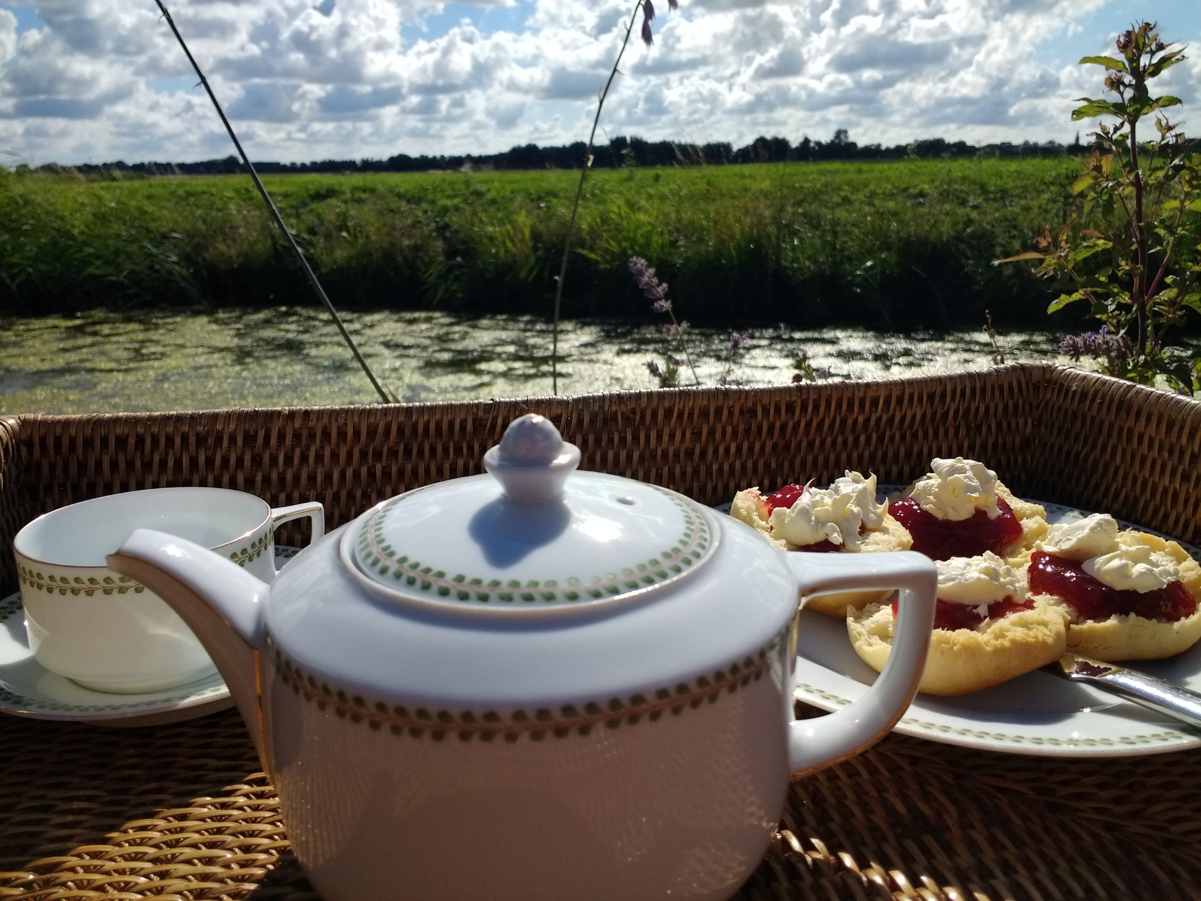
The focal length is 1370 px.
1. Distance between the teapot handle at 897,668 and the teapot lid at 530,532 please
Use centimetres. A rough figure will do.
My estimate is 11 cm.
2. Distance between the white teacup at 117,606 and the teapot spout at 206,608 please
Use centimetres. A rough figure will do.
My estimate is 10 cm.
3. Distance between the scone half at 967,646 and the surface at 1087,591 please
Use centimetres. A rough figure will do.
My estimate is 7 cm.
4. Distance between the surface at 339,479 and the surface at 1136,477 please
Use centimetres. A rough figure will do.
My estimate is 34 cm.
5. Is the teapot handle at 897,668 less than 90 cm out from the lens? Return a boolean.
true
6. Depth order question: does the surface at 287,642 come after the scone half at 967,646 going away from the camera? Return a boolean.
false
